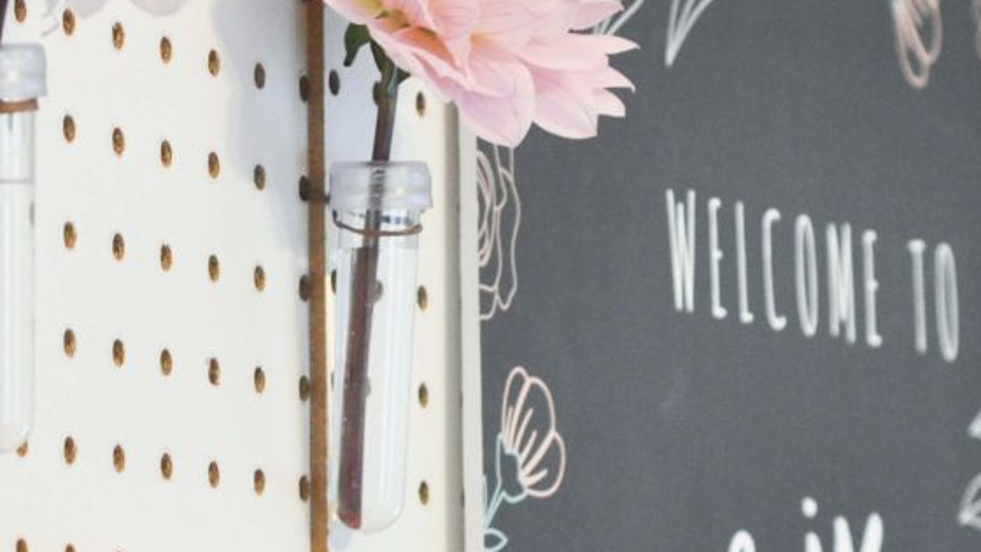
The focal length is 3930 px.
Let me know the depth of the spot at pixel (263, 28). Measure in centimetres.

94cm.

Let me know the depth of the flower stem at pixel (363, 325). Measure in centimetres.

93cm.

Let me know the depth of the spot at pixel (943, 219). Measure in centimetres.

115cm.

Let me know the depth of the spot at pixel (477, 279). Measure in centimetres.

98cm.

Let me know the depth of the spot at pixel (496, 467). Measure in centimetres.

99cm.

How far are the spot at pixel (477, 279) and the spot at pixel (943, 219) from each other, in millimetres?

206mm.

